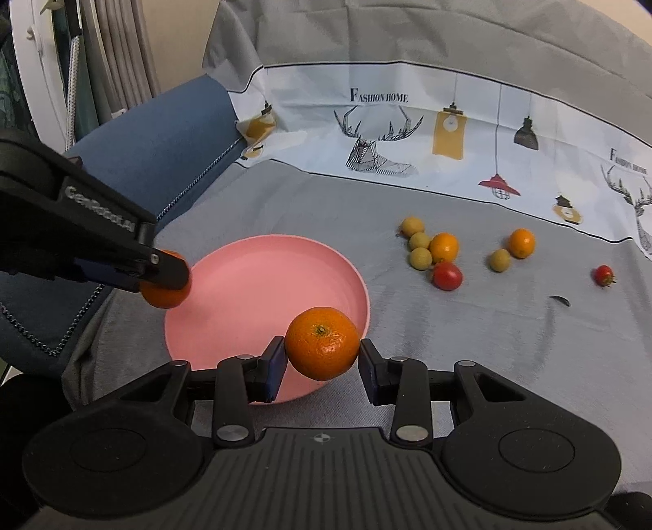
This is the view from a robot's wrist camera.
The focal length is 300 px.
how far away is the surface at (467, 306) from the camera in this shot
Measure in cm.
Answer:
Its depth is about 29.9 cm.
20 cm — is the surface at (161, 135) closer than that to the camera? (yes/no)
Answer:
No.
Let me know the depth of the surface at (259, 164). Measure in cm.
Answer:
Roughly 49.7 cm.
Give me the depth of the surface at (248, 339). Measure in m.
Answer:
About 0.278 m from the camera.
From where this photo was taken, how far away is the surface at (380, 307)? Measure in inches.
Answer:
The depth is 12.1 in.
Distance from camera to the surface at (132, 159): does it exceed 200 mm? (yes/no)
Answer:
Yes.
